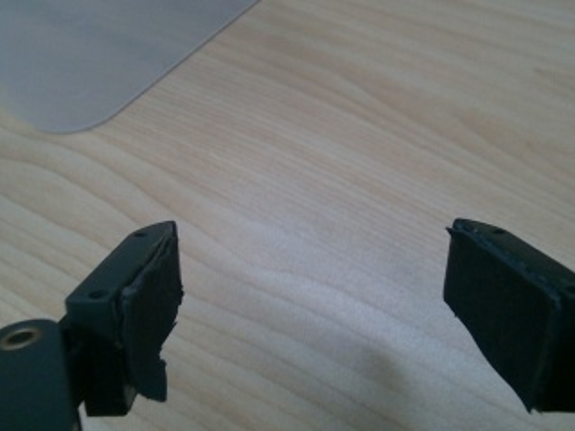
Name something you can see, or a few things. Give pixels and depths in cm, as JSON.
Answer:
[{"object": "box", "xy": [70, 54], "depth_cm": 21.2}]

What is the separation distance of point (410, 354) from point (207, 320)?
68mm

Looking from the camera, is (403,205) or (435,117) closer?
(403,205)

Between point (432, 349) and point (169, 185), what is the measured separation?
0.384ft

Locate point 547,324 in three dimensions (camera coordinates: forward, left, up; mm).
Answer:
(66, -44, -18)

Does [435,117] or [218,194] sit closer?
[218,194]

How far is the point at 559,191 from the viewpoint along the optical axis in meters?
0.161

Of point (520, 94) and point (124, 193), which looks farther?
point (520, 94)

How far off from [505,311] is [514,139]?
0.129 metres

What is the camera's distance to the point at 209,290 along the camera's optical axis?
138 millimetres

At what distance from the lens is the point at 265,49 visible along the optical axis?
0.213 m

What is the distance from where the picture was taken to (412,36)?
220mm

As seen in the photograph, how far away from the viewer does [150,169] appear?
0.167 meters

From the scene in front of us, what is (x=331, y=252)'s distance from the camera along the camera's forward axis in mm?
146

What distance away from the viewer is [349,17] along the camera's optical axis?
23.0 centimetres

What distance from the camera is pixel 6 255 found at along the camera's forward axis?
0.145 m

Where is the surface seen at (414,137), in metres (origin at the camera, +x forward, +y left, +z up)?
(0.177, -0.057, 0.035)

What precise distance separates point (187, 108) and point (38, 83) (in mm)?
83
